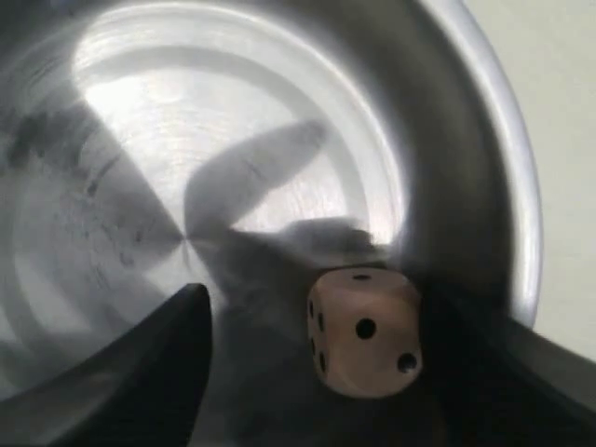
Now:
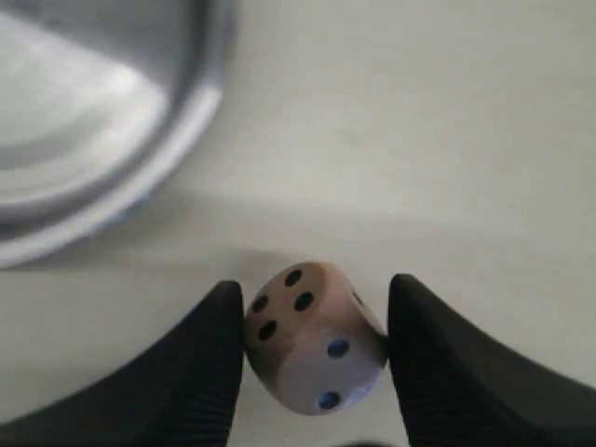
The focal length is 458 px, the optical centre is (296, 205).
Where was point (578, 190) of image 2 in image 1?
out of view
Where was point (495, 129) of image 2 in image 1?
out of view
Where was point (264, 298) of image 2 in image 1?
on the gripper
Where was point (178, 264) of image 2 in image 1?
out of view
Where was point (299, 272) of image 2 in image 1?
moved
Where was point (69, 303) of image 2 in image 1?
out of view
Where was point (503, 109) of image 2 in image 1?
out of view
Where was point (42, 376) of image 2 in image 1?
out of view
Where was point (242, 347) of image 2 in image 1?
on the gripper
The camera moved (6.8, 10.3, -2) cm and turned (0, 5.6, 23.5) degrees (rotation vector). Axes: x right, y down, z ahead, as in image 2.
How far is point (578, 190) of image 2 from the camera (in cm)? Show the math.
In image 1: out of view, so can't triangulate
Estimated depth ≈ 22.5 cm
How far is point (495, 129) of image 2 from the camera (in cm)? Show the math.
In image 1: out of view, so can't triangulate
Estimated depth ≈ 21.5 cm
